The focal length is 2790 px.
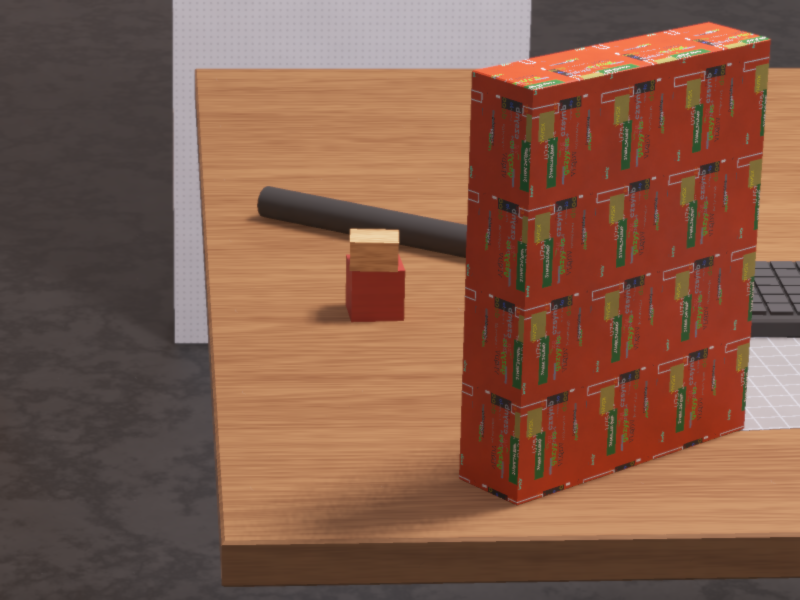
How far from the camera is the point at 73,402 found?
357.2 cm

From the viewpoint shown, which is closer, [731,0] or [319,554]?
[319,554]

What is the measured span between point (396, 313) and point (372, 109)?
0.56 meters

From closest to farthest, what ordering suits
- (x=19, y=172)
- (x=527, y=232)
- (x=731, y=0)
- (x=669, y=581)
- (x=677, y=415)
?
1. (x=527, y=232)
2. (x=677, y=415)
3. (x=669, y=581)
4. (x=19, y=172)
5. (x=731, y=0)

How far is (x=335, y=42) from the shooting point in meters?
3.65

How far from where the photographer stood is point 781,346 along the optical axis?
194.1 cm

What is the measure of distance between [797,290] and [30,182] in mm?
2624

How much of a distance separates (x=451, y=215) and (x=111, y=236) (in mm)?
2063

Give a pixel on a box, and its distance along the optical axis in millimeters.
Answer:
(609,256), 1664 millimeters

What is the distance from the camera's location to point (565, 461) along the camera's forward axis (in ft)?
5.54

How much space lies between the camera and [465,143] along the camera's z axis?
2.40 m

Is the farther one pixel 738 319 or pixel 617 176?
pixel 738 319

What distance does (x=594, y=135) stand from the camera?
5.338 feet

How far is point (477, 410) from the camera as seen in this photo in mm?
1679

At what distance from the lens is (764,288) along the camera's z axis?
2005 millimetres

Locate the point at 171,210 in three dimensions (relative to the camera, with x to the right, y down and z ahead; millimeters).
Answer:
(-356, -139, 4346)

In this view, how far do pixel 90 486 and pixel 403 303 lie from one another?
4.643 feet

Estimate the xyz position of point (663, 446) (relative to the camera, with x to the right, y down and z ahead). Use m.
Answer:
(0.165, 0.091, 1.744)
